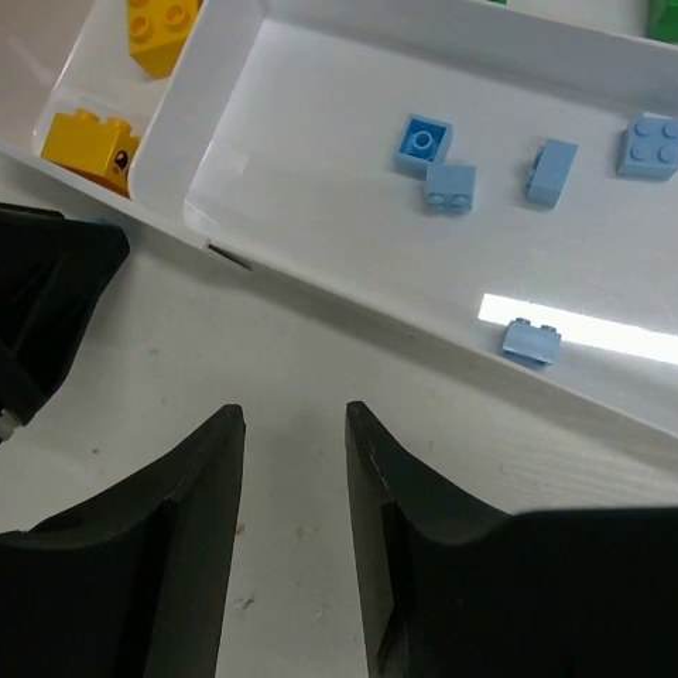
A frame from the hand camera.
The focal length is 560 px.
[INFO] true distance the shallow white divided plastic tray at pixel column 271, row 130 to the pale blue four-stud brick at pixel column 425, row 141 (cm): 6.3
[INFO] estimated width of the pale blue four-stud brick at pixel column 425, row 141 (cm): 1.7
